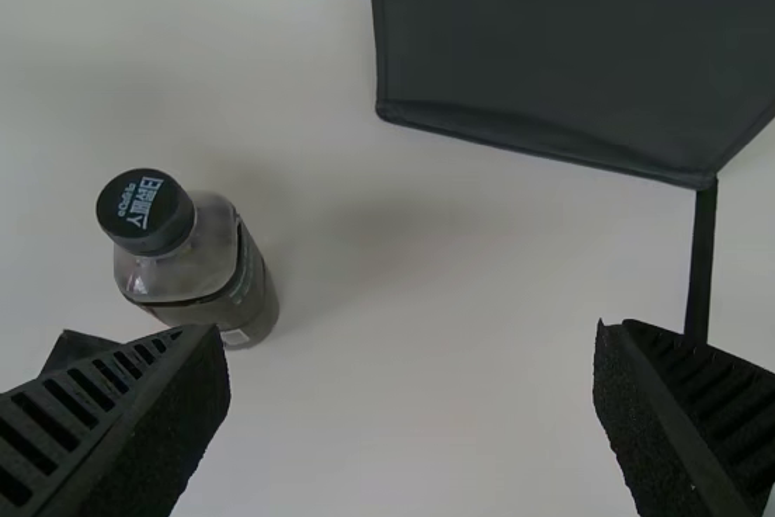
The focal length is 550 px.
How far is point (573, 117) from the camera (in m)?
0.42
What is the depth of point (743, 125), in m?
0.40
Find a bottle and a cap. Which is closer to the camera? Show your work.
Bottle: at (188, 263), depth ≈ 28.3 cm
Cap: at (145, 211), depth ≈ 25.4 cm
Depths: 25.4 < 28.3
Answer: cap
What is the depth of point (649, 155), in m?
0.45
